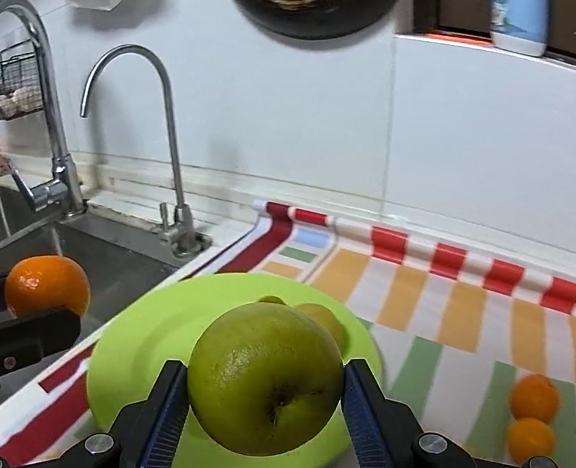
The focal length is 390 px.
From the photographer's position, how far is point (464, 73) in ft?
1.092

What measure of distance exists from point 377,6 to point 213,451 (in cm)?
39.9

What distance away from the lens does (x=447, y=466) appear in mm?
65

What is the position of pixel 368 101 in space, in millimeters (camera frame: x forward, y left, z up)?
(395, -86, 141)

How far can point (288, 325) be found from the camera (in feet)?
0.351

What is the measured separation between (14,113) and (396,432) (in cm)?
82.4

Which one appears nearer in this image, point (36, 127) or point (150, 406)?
point (150, 406)

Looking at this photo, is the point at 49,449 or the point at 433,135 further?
the point at 433,135

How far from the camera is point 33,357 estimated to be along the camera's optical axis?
11.6cm

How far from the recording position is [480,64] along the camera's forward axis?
32.1 centimetres

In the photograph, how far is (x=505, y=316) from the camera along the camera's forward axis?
34.4 centimetres

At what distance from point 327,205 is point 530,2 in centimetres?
32.9

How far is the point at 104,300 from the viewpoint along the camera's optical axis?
1.308ft

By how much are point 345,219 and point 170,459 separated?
375mm

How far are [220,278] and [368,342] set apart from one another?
0.502ft

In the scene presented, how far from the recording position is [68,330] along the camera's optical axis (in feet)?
0.451

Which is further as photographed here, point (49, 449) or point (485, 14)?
point (485, 14)

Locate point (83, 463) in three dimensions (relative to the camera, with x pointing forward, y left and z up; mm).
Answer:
(62, 42, -47)

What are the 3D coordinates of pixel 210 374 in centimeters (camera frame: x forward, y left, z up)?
(10.0, 2.1, -3.8)

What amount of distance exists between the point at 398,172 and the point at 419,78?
10.6 centimetres

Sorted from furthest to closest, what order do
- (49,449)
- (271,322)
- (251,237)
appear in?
(251,237) → (49,449) → (271,322)

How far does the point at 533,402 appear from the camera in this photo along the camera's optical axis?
22.2 cm

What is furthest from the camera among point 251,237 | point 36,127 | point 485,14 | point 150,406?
point 36,127
